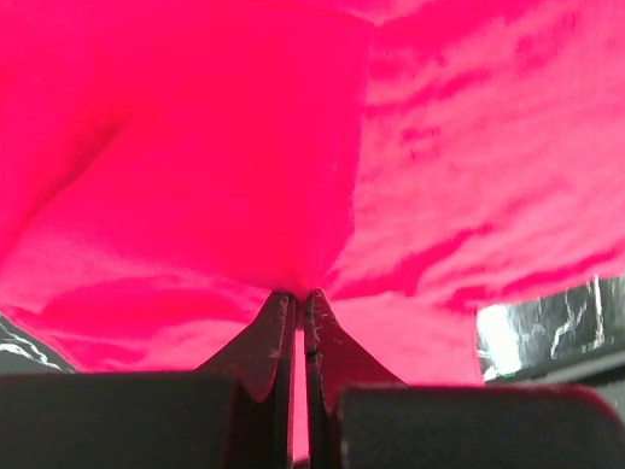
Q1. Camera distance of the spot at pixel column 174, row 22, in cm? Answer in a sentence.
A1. The spot at pixel column 174, row 22 has a depth from the camera of 17.4 cm.

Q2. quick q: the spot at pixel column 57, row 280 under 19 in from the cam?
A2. Yes.

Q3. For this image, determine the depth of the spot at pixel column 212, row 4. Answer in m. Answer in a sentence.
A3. Relative to the camera, the spot at pixel column 212, row 4 sits at a depth of 0.171 m.

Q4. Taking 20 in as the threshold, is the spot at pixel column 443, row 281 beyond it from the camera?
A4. No.

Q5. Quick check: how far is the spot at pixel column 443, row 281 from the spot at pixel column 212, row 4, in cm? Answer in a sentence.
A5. The segment joining the spot at pixel column 443, row 281 and the spot at pixel column 212, row 4 has a length of 16.8 cm.

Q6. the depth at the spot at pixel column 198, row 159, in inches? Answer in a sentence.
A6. Relative to the camera, the spot at pixel column 198, row 159 sits at a depth of 7.6 in.

